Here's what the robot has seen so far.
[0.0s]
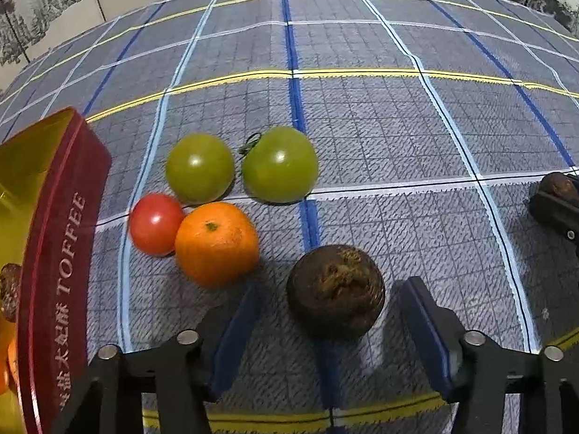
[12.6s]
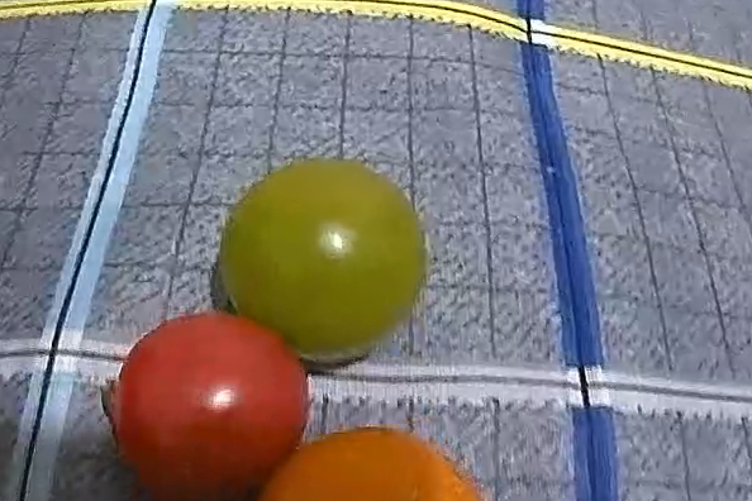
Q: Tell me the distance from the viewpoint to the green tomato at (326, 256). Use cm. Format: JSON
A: {"estimate_cm": 12.4}
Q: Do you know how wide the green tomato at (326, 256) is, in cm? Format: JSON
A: {"estimate_cm": 3.5}
